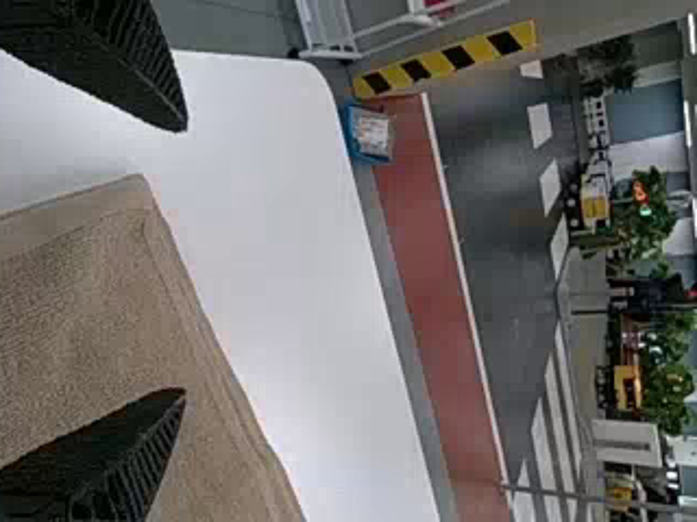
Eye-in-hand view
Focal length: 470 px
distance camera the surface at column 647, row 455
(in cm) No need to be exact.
It's 642 cm away.
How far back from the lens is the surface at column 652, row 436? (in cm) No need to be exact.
Approximately 642 cm.
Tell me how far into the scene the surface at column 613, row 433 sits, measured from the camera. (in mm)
It's 6707 mm away.
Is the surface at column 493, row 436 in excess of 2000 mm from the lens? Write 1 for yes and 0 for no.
1
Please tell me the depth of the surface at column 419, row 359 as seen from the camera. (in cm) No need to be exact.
Roughly 247 cm from the viewpoint.
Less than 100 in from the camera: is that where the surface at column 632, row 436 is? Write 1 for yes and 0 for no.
0
